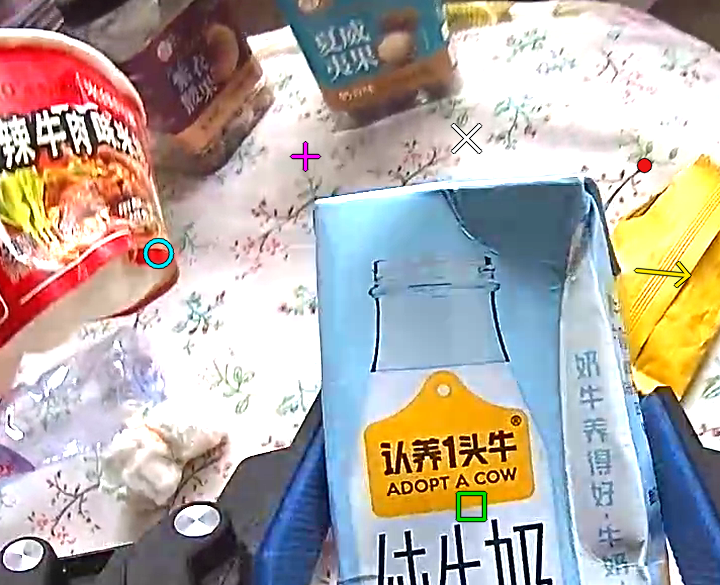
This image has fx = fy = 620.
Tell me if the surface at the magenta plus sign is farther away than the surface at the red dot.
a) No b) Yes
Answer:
b
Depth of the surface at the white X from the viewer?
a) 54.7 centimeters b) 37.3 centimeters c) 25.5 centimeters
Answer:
b
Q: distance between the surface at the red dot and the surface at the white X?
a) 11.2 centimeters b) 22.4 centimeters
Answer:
a
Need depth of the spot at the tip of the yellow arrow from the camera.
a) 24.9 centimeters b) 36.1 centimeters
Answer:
a
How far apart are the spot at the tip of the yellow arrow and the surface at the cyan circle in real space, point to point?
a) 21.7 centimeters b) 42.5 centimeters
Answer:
a
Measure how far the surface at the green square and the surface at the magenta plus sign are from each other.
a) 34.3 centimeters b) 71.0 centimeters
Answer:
a
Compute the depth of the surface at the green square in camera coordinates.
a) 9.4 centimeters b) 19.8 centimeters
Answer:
a
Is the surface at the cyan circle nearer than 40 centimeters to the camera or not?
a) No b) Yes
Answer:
b
